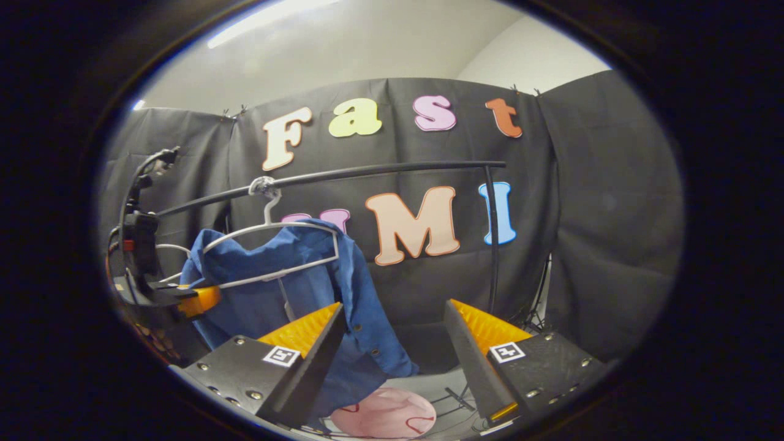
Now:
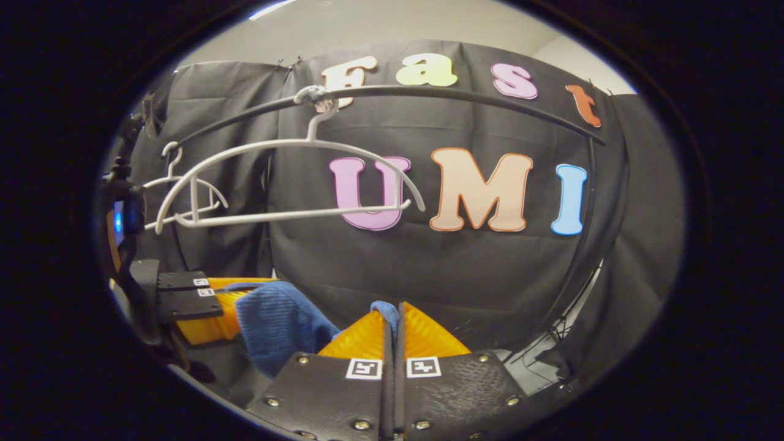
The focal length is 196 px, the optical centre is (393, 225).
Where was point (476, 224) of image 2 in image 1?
[415, 254]
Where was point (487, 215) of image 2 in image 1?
[423, 245]
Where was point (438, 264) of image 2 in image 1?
[391, 293]
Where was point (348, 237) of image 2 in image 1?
hidden
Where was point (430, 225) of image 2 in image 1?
[375, 262]
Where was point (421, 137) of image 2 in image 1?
[356, 187]
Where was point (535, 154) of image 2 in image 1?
[458, 180]
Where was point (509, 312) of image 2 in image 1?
hidden
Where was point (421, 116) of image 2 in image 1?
[352, 168]
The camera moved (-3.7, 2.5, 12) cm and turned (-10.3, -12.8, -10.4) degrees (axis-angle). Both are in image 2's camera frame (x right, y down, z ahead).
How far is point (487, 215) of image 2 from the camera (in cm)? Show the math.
In image 1: (423, 245)
Lens distortion: too large to triangulate
Depth ≈ 59.7 cm
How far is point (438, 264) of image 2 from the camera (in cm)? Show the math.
In image 1: (391, 293)
Lens distortion: too large to triangulate
Depth ≈ 68.2 cm
